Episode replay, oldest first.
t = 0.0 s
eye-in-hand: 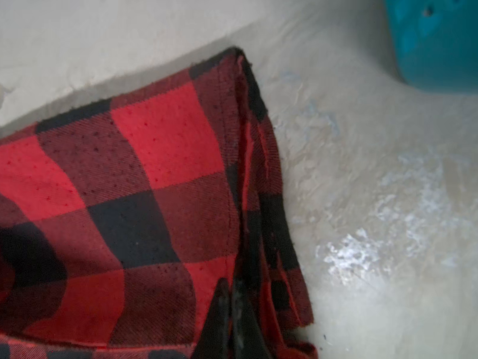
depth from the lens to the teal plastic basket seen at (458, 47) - 56 mm
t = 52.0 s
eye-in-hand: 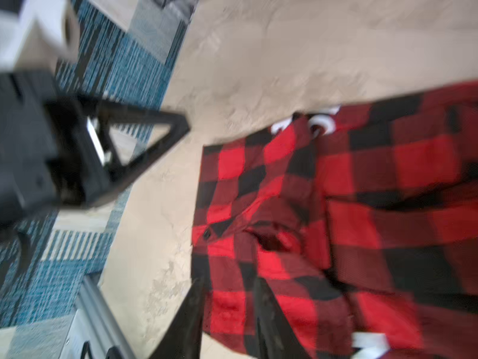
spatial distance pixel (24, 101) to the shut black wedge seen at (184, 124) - 95 mm
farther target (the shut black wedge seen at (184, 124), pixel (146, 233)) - Pixel (146, 233)
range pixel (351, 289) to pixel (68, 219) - 576 mm
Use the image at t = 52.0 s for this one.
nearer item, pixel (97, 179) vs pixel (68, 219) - Pixel (97, 179)
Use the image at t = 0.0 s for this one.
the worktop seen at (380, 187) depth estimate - 99 mm
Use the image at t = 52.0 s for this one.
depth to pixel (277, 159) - 234 mm
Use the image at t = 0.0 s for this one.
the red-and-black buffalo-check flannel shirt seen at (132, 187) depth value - 111 mm
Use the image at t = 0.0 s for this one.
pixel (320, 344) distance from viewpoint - 112 mm
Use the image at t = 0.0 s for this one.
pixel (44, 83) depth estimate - 118 mm
